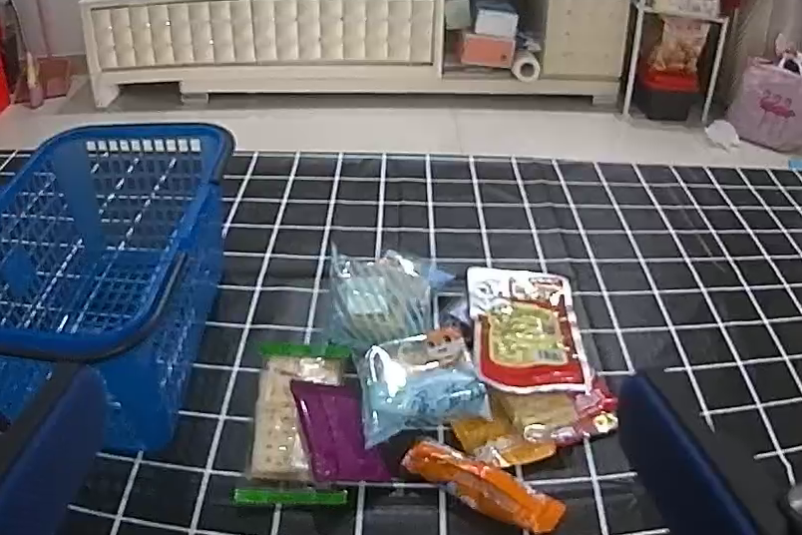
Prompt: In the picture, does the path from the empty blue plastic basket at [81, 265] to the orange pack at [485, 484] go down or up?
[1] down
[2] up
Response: 1

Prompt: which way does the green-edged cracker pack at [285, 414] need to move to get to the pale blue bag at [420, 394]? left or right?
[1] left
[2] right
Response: 2

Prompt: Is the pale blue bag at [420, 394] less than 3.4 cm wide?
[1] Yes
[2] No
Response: 2

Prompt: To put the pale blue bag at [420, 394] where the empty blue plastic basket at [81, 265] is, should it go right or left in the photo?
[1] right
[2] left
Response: 2

